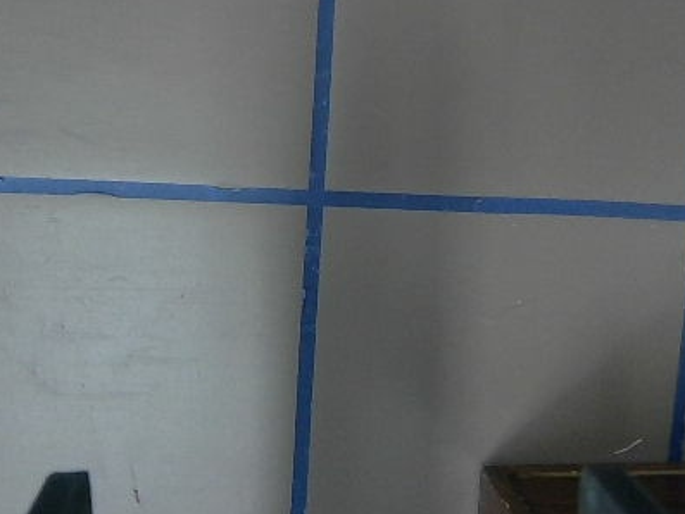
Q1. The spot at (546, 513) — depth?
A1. The depth of the spot at (546, 513) is 47.5cm.

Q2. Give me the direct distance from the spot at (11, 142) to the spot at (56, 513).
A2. The spot at (56, 513) lies at a distance from the spot at (11, 142) of about 38.3cm.

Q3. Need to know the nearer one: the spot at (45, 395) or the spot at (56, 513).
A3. In the depth comparison of the spot at (45, 395) and the spot at (56, 513), the closer one is the spot at (56, 513).

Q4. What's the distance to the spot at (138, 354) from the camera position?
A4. The spot at (138, 354) sits 49.5cm from the camera.

